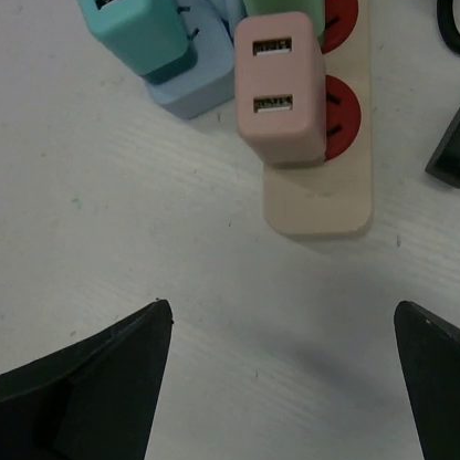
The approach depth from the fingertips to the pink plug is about 4 centimeters.
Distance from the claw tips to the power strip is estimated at 5 centimeters.
